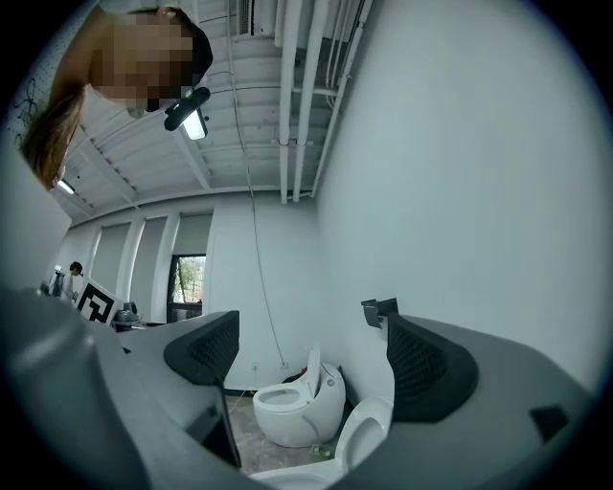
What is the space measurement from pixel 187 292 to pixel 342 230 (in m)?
2.365

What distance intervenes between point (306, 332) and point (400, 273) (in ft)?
4.430

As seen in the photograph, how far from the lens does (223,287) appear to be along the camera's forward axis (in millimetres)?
1599

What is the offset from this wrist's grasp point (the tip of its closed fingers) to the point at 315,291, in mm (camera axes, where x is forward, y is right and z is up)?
(1598, 121, -521)

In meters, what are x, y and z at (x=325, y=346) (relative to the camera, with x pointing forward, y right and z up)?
(1.456, 0.219, -1.185)

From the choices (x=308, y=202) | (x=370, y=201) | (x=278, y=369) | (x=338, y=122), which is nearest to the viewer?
(x=370, y=201)

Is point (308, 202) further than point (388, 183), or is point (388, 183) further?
point (308, 202)

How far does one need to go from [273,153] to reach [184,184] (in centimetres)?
156.0

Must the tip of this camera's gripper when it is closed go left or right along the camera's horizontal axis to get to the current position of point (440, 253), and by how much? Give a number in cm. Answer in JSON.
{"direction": "right", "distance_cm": 46.2}

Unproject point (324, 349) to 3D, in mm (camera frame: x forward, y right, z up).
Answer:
(1441, 207, -1216)

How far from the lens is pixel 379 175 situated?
0.690 m

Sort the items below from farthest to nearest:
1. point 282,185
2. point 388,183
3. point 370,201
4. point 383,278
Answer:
1. point 282,185
2. point 370,201
3. point 383,278
4. point 388,183

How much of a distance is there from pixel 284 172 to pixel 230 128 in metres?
0.845

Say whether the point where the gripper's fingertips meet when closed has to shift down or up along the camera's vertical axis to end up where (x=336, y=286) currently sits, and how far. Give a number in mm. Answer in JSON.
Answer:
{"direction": "down", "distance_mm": 378}

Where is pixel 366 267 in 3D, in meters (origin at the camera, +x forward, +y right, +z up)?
(0.880, 0.385, -0.149)

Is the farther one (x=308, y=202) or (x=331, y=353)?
(x=308, y=202)

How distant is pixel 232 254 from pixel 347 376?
1.906 metres

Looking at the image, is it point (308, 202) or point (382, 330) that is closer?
point (382, 330)

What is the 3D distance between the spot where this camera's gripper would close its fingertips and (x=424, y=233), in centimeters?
57.5

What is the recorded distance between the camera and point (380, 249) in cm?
73.1

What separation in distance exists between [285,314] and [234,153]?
2.129m

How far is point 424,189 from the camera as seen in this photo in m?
0.432

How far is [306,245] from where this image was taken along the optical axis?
1928 millimetres

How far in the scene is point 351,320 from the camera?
1071mm

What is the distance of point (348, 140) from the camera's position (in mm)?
997

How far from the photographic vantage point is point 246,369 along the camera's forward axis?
126.7 centimetres

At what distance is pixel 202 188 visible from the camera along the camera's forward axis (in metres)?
1.861
